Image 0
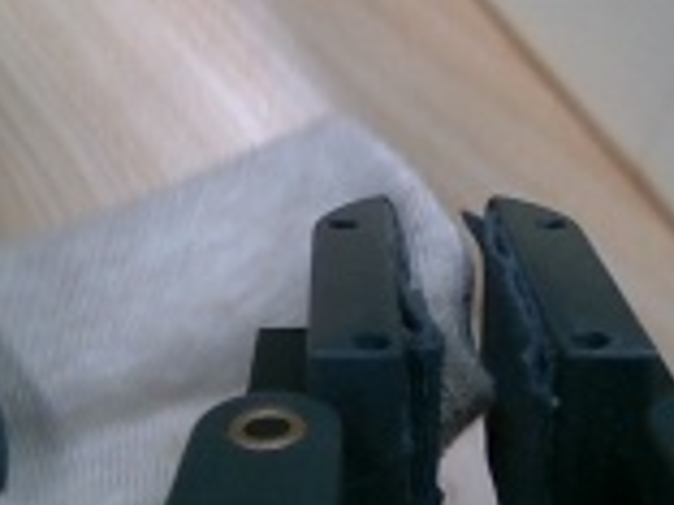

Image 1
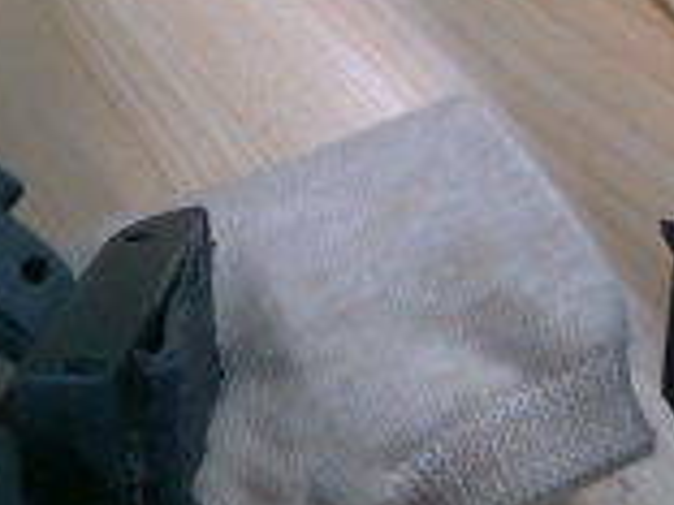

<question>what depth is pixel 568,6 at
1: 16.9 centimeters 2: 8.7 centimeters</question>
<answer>1: 16.9 centimeters</answer>
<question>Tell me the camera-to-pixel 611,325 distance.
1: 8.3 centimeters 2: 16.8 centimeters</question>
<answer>1: 8.3 centimeters</answer>
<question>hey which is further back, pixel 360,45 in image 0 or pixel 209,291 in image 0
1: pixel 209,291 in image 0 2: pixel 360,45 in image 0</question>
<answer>2: pixel 360,45 in image 0</answer>
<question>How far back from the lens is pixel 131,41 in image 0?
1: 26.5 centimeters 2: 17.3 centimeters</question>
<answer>2: 17.3 centimeters</answer>
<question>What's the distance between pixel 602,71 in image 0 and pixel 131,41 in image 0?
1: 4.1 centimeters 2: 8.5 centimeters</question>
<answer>2: 8.5 centimeters</answer>
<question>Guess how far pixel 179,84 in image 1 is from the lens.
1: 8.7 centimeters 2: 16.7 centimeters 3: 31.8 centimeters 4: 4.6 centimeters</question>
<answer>2: 16.7 centimeters</answer>
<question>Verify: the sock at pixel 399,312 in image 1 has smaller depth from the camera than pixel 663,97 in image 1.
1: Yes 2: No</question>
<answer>1: Yes</answer>
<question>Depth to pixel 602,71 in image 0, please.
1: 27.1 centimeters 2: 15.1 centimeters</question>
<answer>2: 15.1 centimeters</answer>
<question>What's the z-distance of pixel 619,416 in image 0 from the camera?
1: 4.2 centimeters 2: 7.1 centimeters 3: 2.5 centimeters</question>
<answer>2: 7.1 centimeters</answer>
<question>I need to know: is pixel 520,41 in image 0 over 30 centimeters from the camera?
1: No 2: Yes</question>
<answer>1: No</answer>
